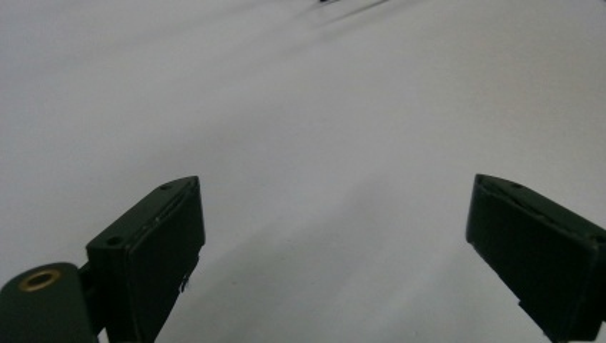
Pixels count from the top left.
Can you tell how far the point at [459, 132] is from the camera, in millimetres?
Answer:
178 mm
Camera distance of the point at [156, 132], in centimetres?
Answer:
16.1 cm
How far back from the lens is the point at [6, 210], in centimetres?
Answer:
13.2 cm
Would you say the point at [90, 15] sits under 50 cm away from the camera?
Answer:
Yep
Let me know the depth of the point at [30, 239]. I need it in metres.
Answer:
0.126 m
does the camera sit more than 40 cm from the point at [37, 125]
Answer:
Nope
